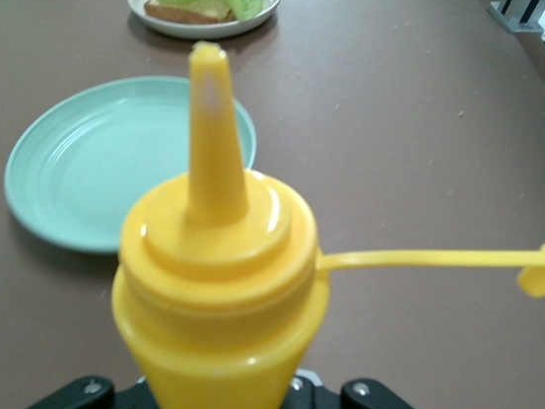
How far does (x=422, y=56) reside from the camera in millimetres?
456

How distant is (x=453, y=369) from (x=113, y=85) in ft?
1.195

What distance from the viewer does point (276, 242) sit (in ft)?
0.235

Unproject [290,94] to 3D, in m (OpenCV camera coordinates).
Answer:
(0.018, -0.116, 0.405)

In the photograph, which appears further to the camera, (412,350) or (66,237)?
(66,237)

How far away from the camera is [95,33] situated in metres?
0.476

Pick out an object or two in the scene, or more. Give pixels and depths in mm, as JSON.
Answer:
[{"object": "nozzle", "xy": [213, 126], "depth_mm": 65}]

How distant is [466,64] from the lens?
44.7cm

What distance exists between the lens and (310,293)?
83 millimetres

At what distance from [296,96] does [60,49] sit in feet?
0.955

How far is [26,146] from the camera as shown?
30.9 centimetres

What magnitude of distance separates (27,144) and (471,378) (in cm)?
36.8

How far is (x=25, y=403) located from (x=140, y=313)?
0.674 ft

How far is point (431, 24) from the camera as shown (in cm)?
50.7

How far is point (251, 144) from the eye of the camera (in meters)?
0.315

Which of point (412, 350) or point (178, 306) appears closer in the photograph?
point (178, 306)

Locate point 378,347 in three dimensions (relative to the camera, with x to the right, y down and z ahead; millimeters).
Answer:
(67, 90, 239)

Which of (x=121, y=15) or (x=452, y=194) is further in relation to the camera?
(x=121, y=15)
